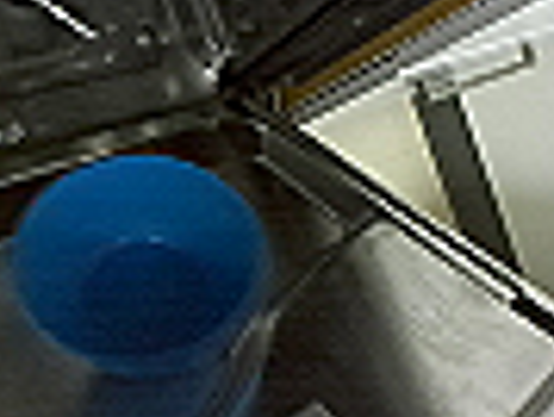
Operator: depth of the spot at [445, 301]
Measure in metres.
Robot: The camera is 0.427 metres from the spot at [445, 301].
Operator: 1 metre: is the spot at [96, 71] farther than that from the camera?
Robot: No
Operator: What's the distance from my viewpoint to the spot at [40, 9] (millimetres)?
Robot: Its depth is about 638 millimetres.
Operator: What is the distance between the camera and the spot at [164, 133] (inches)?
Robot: Looks like 25.6 inches.
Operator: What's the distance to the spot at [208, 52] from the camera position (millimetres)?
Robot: Its depth is about 707 millimetres.
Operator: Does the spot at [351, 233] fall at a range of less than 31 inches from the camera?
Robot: Yes
